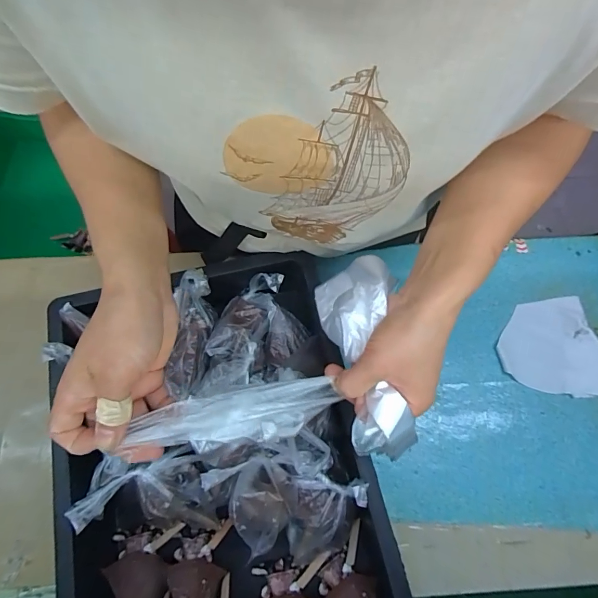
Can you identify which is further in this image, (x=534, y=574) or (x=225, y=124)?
(x=534, y=574)

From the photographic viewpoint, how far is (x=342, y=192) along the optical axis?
10.50 inches

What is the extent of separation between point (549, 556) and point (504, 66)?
0.533 metres

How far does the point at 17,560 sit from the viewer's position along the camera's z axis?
0.431 metres

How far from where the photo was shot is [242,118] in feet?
0.702

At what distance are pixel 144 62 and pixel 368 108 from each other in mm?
117

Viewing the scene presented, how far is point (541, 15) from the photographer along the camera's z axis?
0.165m

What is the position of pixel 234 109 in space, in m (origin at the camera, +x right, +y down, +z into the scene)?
(-0.035, -0.103, 0.209)

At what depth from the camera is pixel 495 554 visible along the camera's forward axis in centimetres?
44.9

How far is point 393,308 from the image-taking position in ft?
0.991

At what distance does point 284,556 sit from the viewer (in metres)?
0.421

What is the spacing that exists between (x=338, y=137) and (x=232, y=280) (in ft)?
1.144

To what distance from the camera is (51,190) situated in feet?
2.799

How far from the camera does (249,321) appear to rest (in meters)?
0.471

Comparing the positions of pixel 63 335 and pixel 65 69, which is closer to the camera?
pixel 65 69

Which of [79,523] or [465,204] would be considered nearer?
[465,204]

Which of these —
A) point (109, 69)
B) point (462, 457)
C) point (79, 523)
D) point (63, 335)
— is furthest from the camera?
point (462, 457)

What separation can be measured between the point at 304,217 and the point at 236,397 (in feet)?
0.515

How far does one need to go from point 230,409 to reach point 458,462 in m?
0.342

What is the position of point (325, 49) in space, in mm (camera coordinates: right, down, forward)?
(12, -116, 179)

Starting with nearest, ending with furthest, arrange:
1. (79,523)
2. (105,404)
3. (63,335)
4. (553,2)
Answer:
(553,2), (105,404), (79,523), (63,335)

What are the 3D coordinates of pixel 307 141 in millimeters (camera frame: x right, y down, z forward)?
(5, -92, 224)

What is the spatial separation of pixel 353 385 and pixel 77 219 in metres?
0.830
